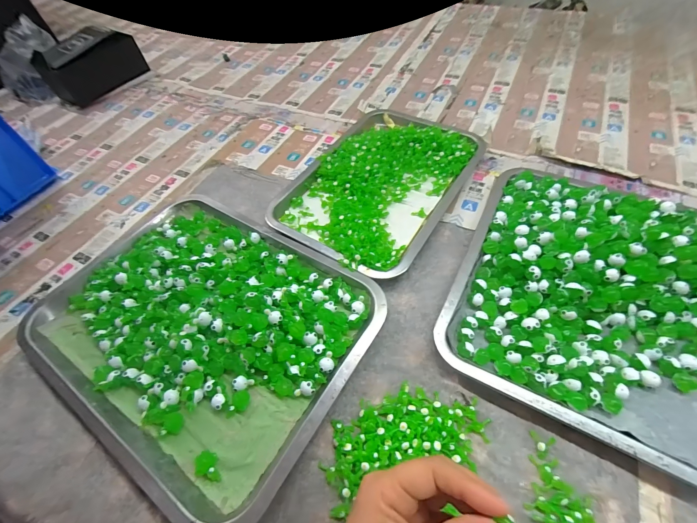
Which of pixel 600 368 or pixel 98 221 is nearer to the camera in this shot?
pixel 600 368

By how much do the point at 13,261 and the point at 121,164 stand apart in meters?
0.213

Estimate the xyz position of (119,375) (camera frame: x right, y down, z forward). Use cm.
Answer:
(-22.8, 11.3, 31.3)

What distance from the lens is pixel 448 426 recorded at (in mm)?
273

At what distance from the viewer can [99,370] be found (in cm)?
32.0

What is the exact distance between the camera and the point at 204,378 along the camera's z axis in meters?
0.308

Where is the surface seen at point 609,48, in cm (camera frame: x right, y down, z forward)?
(52.3, -42.6, 63.0)

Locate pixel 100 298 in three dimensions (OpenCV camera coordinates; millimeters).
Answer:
(-289, 43, 366)

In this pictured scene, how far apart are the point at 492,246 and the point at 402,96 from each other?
390 mm

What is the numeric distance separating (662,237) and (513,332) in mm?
194

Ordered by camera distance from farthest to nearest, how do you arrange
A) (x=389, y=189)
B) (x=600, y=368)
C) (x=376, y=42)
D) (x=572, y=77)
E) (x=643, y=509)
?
(x=376, y=42)
(x=572, y=77)
(x=389, y=189)
(x=600, y=368)
(x=643, y=509)

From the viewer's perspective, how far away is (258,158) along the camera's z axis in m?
0.529

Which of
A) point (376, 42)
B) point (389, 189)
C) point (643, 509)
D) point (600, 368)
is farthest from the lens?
point (376, 42)

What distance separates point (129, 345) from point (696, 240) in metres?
0.601

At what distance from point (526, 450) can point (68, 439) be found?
411 mm

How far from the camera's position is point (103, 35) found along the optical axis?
2.179ft

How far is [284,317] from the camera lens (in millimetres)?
328

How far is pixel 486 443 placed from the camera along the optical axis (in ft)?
0.889

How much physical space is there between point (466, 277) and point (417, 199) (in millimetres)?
151

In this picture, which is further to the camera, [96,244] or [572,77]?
[572,77]

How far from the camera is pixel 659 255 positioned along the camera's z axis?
33.3 centimetres

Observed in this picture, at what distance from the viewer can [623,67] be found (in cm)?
59.2

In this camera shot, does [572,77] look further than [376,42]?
No
